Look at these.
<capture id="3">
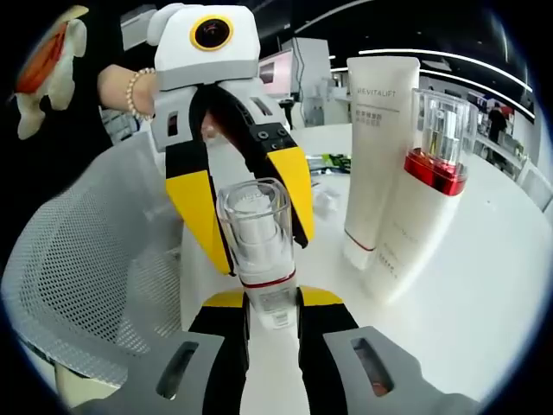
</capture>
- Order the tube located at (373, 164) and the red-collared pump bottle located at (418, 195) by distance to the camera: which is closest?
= red-collared pump bottle
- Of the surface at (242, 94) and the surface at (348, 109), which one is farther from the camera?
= surface at (348, 109)
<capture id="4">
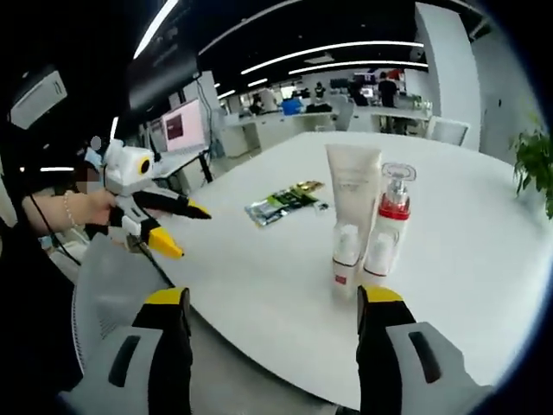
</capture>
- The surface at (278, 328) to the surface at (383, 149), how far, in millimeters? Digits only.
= 792
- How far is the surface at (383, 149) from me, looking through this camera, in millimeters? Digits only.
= 672
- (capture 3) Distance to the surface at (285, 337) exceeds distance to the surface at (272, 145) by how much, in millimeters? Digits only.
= 25
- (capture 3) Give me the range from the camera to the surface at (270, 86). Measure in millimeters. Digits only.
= 774
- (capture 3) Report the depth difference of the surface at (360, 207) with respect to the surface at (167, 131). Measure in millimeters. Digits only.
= 51
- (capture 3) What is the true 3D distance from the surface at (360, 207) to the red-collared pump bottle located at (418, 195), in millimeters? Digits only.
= 65
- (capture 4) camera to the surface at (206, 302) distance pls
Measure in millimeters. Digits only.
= 262
